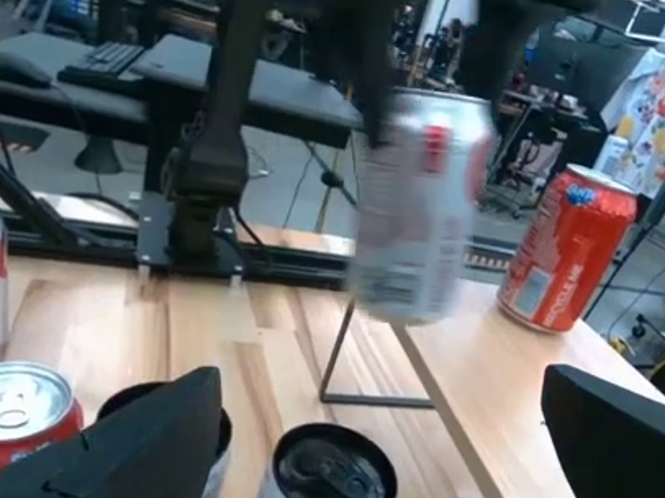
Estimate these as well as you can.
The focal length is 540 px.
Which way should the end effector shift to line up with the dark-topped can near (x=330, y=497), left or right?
left

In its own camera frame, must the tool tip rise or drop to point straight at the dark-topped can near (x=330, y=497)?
down

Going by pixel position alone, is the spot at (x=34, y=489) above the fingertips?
no

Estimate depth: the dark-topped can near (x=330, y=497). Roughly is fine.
21 cm

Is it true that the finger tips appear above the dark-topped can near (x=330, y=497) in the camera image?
yes

